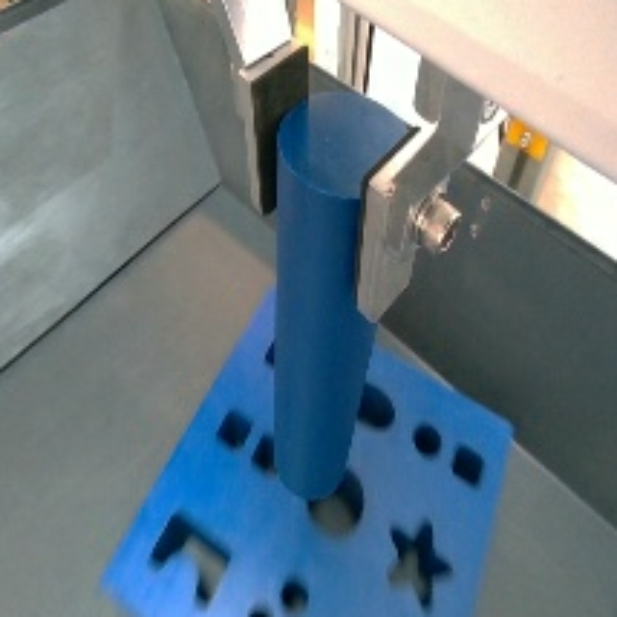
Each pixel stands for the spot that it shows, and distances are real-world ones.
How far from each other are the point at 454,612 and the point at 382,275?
0.250m

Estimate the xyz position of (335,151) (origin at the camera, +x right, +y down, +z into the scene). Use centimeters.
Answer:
(0.8, -3.3, 12.5)

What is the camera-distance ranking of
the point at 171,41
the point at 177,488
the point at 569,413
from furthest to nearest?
1. the point at 171,41
2. the point at 569,413
3. the point at 177,488

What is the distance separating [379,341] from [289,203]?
13.73 inches

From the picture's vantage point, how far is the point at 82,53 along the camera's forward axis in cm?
48.3

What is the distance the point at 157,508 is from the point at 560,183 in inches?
16.90

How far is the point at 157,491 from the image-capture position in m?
0.331

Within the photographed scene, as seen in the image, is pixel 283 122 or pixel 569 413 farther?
pixel 569 413

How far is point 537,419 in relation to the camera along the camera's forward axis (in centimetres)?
38.9

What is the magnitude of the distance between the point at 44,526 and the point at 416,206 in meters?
0.386

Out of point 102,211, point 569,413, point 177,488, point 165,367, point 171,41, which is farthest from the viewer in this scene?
point 171,41

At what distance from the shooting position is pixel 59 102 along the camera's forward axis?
0.469 m

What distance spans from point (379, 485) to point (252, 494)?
0.095 meters

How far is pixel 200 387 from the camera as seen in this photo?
42.8 cm

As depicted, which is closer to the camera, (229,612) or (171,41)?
(229,612)

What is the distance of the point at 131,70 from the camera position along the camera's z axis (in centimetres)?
50.9

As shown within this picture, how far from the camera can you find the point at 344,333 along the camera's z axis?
15.4cm

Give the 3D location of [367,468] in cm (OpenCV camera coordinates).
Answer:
(4.5, 9.2, 34.3)

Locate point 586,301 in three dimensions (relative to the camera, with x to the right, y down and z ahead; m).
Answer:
(0.205, -0.004, 0.331)

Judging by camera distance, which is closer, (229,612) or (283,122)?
(283,122)

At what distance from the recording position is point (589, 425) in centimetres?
35.9

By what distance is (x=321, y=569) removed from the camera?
30.8 cm

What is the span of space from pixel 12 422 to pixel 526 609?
1.499ft
